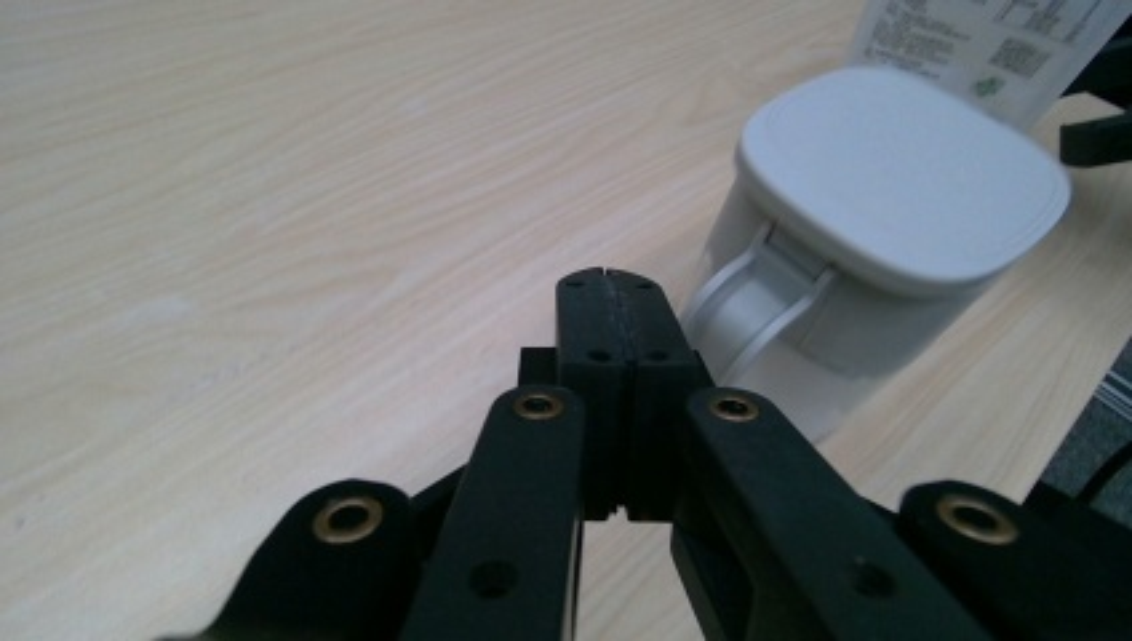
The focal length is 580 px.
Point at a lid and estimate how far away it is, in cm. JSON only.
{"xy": [917, 193], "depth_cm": 14.6}
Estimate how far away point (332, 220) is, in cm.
27.3
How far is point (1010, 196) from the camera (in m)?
0.149
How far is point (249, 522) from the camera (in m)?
0.190
